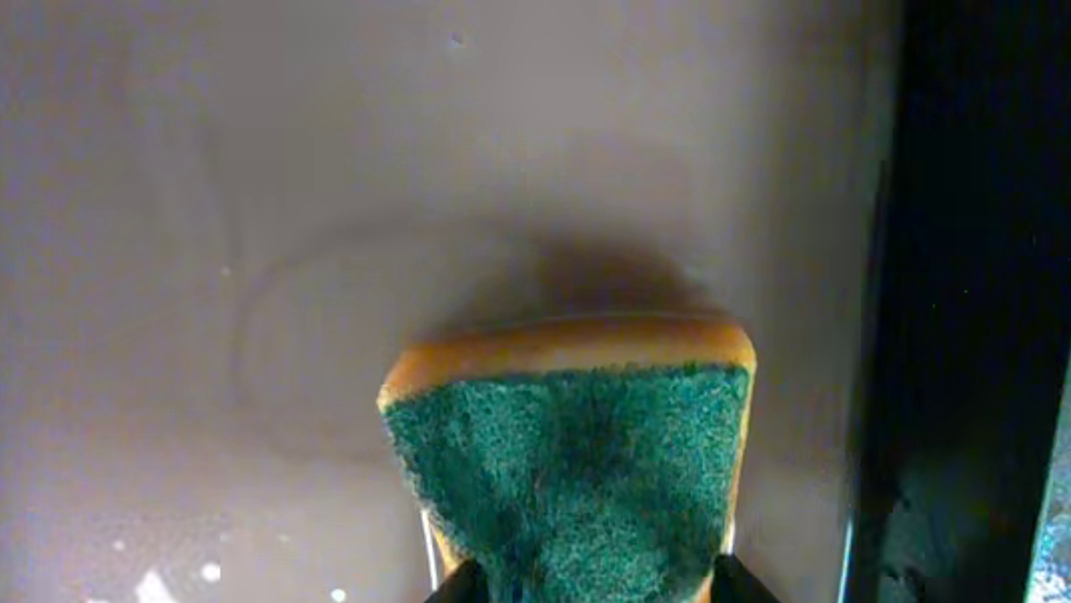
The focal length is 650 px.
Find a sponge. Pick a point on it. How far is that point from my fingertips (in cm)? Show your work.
Where the fingertips would meet: pixel (601, 593), depth ≈ 9.5 cm
Sponge: pixel (567, 421), depth ≈ 9.0 cm
Forward = object depth - fingertip depth = 9.0 - 9.5 = -0.5 cm
Right of the fingertips ≈ -0.5 cm
Down from the fingertips ≈ -2.6 cm
Distance = √(forward² + right² + down²) = √((-0.5)² + (-0.5)² + (-2.6)²) = 2.7 cm
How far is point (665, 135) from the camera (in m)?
0.10
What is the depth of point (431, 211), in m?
0.11
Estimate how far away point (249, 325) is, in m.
0.11
